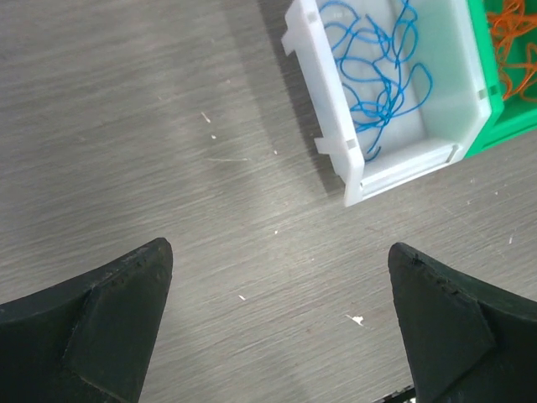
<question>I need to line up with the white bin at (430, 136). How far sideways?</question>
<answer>138mm right or so.</answer>
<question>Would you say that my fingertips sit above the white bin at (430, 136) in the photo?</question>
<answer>No.</answer>
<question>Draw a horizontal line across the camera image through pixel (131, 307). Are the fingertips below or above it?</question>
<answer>The fingertips appear above pixel (131, 307) in the camera image.</answer>
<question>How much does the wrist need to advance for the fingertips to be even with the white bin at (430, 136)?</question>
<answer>183mm ahead.</answer>
